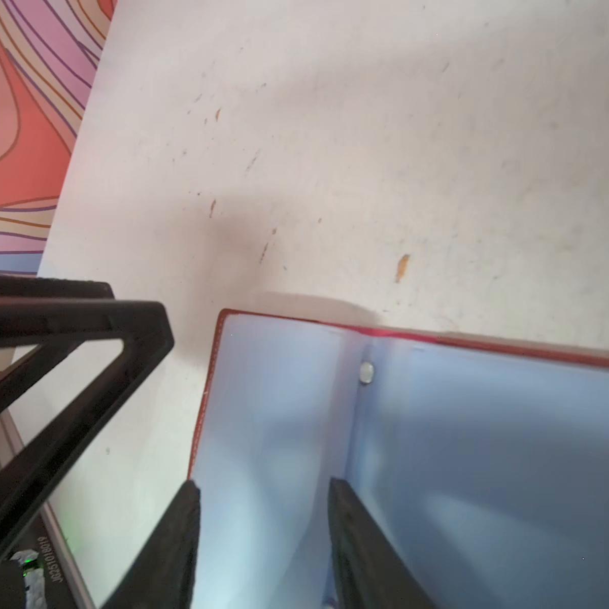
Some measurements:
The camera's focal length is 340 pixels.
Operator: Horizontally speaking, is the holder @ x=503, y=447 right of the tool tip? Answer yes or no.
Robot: yes
